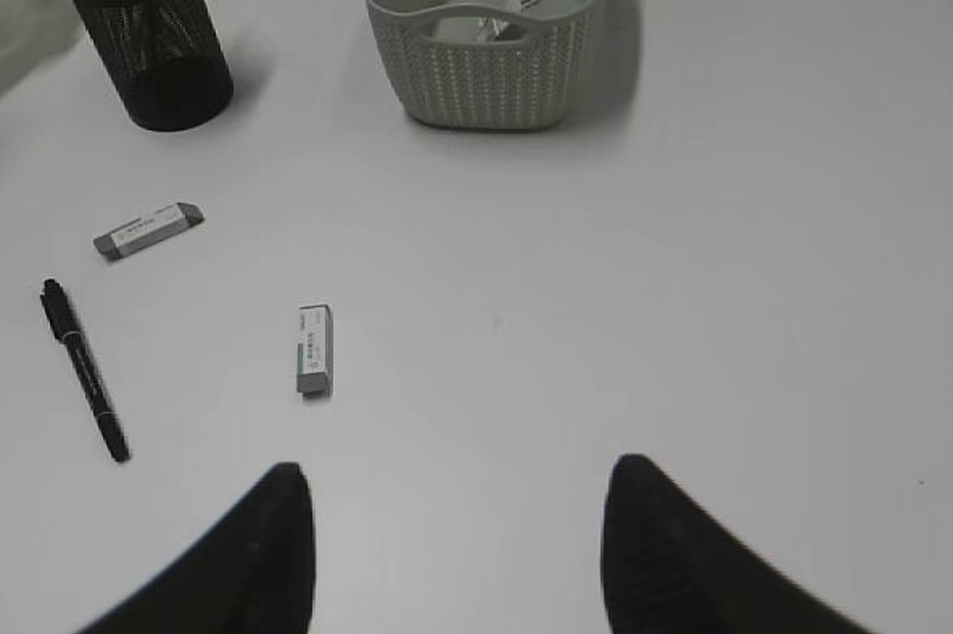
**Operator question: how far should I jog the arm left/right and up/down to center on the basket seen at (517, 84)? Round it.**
0.04 m to the right, 0.02 m up

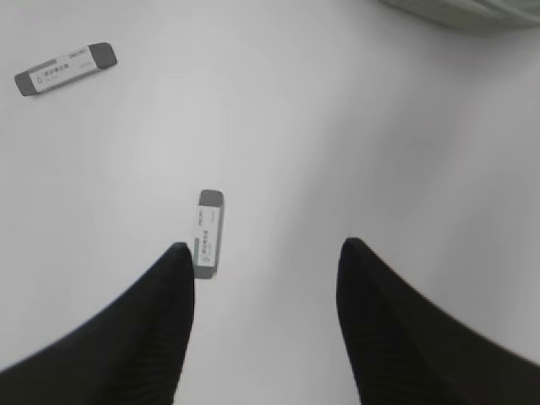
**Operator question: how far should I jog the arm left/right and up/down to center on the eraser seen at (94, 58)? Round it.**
0.11 m to the left, 0.04 m up

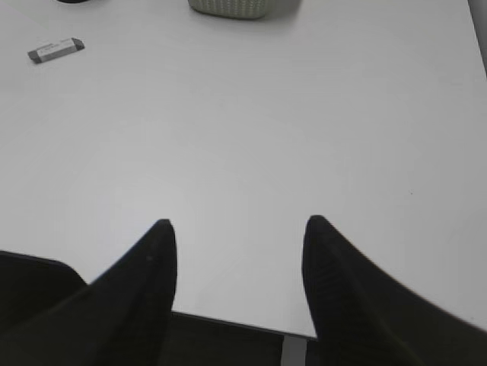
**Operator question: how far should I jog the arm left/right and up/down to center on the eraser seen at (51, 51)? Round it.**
0.22 m to the left, 0.01 m up

